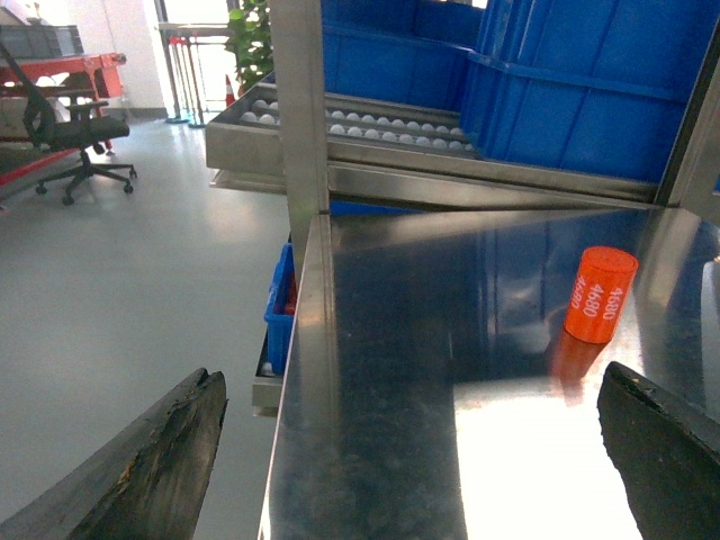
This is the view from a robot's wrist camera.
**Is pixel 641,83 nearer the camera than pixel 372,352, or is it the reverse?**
Pixel 372,352 is closer to the camera.

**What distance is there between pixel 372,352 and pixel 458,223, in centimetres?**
approx 33.7 cm

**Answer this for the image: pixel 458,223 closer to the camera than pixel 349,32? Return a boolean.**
true

